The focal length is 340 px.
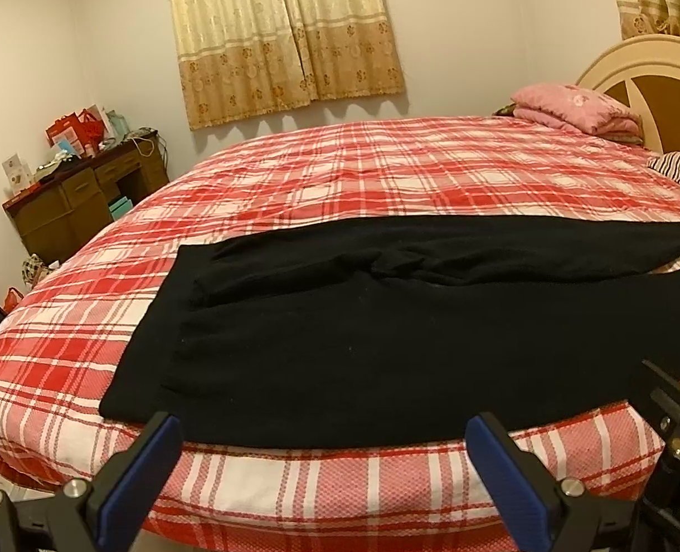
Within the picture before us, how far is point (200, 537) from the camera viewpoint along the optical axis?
0.17 meters

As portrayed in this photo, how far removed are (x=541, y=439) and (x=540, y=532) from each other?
154 mm

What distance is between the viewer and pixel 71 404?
0.21 m

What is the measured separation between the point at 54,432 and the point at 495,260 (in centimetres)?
43.4

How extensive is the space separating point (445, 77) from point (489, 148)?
161.9 cm

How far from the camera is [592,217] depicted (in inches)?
15.50

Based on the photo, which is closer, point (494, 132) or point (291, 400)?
point (291, 400)

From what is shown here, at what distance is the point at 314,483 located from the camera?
179mm

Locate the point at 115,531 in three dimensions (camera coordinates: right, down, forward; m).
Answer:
(-0.052, 0.058, 0.049)

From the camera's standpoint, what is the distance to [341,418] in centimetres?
20.5

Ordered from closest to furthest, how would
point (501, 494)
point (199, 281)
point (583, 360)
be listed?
point (501, 494) < point (583, 360) < point (199, 281)

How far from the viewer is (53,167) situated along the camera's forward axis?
4.441 feet

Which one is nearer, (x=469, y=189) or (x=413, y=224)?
(x=413, y=224)

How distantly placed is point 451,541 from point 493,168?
0.61 metres

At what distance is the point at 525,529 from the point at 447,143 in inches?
35.65

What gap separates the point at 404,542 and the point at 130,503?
0.18 meters

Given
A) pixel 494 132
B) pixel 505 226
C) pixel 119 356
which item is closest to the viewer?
pixel 119 356

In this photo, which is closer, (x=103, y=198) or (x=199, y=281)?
(x=199, y=281)

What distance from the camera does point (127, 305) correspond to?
327 mm

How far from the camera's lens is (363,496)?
168mm

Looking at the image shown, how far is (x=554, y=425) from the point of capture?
17.8 cm

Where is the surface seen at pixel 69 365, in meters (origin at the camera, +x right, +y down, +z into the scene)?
(-0.265, 0.079, 0.248)

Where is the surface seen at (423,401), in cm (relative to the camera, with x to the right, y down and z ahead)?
(5.5, 8.0, 20.7)
